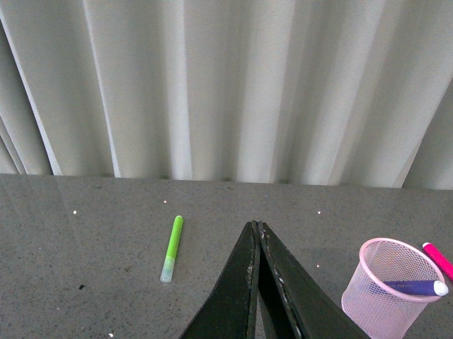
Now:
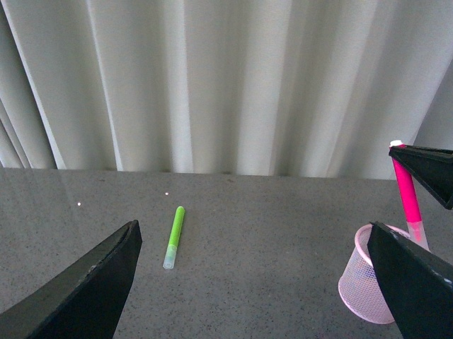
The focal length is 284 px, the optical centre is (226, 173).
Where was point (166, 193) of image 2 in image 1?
[164, 201]
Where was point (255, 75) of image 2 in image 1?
[256, 81]
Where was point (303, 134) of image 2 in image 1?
[304, 141]
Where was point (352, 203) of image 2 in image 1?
[354, 212]
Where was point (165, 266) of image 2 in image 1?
[162, 279]
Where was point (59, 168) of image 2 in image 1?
[55, 174]
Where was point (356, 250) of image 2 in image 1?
[360, 265]
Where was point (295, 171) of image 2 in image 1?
[296, 178]
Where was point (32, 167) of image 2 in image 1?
[27, 173]
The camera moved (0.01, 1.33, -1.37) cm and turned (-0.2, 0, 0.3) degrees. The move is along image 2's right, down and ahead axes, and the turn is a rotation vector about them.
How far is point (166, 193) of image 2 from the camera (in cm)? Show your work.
Match in image 1: (164, 201)
Lens distortion: small
Corrected for the turn = (164, 201) rotated by (0.2, 0, -0.3) degrees = (164, 200)
Disparity in y = 200 - 193 = 7 px, too small to triangulate
Estimated depth ≈ 58.0 cm
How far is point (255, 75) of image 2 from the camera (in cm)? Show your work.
Match in image 1: (256, 81)
Lens distortion: small
Corrected for the turn = (256, 81) rotated by (0.2, 0, -0.3) degrees = (256, 80)
Disparity in y = 80 - 75 = 5 px, too small to triangulate
Estimated depth ≈ 53.9 cm
